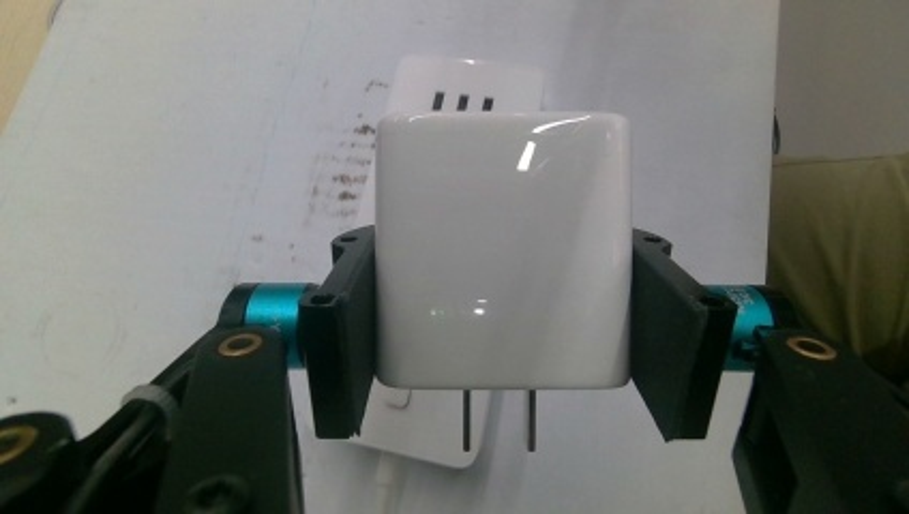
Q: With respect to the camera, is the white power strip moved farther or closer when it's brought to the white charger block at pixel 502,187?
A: closer
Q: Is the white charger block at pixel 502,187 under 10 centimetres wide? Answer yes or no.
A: yes
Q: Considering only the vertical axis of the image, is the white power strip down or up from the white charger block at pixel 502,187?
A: down
